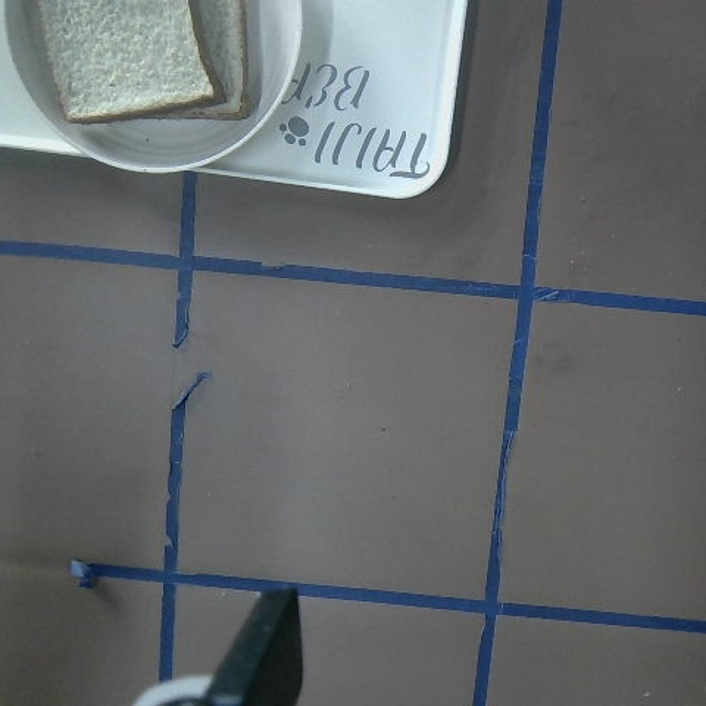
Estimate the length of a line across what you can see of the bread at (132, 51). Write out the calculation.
Physical size ≈ 10.5 cm
Opposite edges: (50, 64), (203, 41)
Size in the image = √((203 - 50)² + (64 - 41)²) = 155 px
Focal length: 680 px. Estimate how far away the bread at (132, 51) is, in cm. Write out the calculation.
Distance from the camera = focal length × physical size / size in the image = 680 × 10.5 / 155 = 46.1 cm
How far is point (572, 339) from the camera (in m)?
0.491
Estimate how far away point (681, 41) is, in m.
0.465
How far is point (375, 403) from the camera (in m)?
0.497
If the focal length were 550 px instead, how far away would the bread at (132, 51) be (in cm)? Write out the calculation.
Distance from the camera = focal length × physical size / size in the image = 550 × 10.5 / 155 = 37.3 cm
